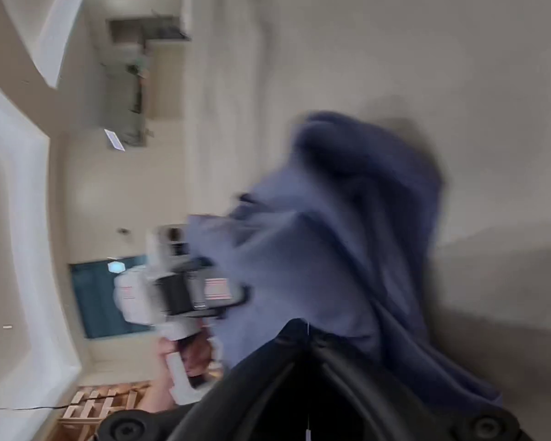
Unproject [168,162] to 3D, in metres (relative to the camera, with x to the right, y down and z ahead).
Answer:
(-1.606, -0.842, 3.656)

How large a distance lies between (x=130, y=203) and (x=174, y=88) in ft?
6.625

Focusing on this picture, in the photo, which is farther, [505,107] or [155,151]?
[155,151]

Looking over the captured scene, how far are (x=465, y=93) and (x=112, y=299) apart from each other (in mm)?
4558

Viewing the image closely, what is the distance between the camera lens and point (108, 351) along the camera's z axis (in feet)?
11.521

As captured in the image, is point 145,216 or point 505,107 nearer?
point 505,107

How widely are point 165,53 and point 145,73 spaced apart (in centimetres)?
55.1

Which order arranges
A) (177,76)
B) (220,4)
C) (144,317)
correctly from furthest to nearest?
(177,76) > (220,4) > (144,317)

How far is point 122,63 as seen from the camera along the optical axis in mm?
4939

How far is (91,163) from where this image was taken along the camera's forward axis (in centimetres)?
322.3

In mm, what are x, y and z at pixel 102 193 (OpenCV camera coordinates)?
(-2516, -361, 3290)

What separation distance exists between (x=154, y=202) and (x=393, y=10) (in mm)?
3916

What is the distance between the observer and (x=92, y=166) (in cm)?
322.8

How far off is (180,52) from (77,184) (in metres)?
2.837

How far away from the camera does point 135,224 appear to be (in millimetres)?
3452

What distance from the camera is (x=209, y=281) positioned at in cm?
24.2

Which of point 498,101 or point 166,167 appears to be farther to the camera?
point 166,167

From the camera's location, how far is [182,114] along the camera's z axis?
3863mm

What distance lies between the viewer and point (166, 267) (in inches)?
10.21

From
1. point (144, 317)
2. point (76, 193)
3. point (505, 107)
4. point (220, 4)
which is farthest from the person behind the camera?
point (76, 193)

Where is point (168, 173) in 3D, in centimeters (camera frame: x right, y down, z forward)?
(-159.7, -68.2, 364.5)

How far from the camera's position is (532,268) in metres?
0.058

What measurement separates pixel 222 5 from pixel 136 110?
6.124 meters
